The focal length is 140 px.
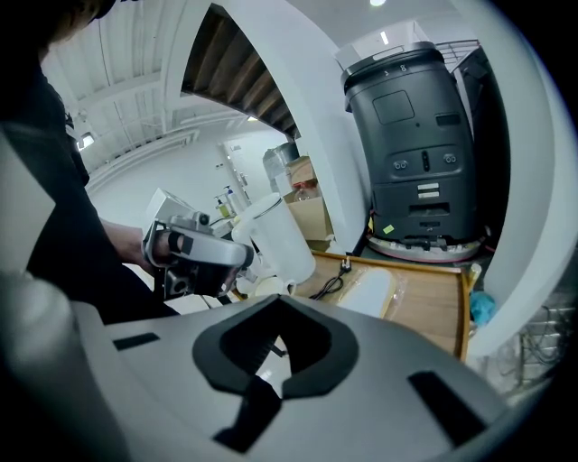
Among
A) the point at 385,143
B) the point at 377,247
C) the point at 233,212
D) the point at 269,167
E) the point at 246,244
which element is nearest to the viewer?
the point at 246,244

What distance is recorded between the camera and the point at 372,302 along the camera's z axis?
228 mm

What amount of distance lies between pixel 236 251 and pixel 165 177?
10.888ft

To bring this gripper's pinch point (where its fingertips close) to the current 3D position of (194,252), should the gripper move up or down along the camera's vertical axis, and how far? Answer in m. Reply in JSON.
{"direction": "up", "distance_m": 0.033}

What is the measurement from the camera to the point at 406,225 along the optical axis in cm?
56.3

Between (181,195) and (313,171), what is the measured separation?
2.690 meters

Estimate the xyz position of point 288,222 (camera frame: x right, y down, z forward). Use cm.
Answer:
(1.3, -2.2, 36.0)

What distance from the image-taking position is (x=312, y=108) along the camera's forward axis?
51.7 cm

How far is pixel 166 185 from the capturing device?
2197 mm

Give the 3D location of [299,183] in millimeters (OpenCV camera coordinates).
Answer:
(150, -453, 1269)

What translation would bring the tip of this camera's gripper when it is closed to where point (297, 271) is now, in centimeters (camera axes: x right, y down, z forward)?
(4.8, 6.8, 29.1)

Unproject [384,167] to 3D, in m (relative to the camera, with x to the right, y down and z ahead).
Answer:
(0.475, -0.300, 0.527)

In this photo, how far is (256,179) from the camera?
3.365m

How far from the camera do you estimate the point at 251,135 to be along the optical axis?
10.562 feet

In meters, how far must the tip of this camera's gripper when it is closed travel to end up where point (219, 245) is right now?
0.064

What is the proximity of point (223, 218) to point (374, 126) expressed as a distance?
1223mm

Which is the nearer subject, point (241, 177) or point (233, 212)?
point (233, 212)

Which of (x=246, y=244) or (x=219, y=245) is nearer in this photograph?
(x=219, y=245)

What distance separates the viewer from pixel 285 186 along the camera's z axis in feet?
4.687

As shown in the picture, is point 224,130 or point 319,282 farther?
point 224,130

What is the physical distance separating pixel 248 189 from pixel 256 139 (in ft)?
4.828

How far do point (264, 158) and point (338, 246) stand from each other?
5.922 ft

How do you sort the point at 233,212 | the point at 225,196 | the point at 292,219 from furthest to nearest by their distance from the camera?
the point at 233,212, the point at 225,196, the point at 292,219

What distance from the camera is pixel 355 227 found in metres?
0.812

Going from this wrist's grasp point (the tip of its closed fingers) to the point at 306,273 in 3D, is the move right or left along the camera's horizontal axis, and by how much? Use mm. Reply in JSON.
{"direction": "right", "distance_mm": 78}

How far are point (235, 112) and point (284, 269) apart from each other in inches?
134.53

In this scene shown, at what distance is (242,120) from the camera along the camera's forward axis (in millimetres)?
2797
